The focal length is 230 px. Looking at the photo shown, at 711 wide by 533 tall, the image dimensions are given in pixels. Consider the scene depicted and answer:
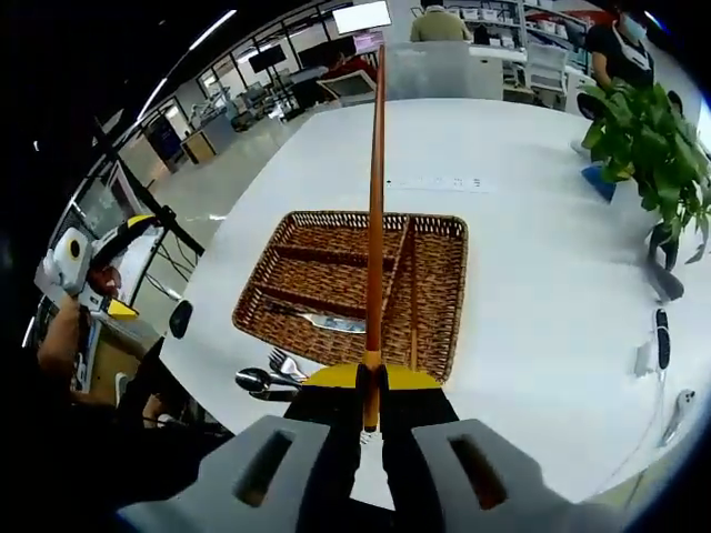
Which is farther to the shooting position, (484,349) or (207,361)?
(207,361)

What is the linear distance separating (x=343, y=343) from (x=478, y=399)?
207 millimetres

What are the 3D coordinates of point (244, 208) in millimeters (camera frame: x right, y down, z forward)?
(-384, -157, 639)

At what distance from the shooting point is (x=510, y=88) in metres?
1.92

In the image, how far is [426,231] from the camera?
401 mm

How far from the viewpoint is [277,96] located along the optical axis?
3685 millimetres

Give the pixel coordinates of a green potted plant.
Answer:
(644, 139)

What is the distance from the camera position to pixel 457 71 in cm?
174.8

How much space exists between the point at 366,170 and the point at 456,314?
447mm

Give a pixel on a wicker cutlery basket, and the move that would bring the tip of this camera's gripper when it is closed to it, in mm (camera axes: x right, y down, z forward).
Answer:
[333,219], offset (-80, -132, 320)

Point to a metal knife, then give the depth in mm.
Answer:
(324, 322), 352 mm

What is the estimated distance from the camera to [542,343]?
25.1cm

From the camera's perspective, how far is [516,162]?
1.614 ft

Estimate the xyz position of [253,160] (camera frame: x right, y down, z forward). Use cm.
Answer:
(-165.8, -141.4, 286.1)

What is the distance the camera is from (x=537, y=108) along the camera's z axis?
672mm

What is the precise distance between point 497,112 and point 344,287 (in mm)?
885

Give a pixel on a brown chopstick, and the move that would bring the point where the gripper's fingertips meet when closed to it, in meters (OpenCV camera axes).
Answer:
(413, 291), offset (0.056, -0.006, 0.221)

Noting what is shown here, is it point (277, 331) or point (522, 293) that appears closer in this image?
point (522, 293)

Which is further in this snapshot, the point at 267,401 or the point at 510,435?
the point at 267,401

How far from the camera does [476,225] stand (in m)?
0.40

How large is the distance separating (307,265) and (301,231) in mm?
98
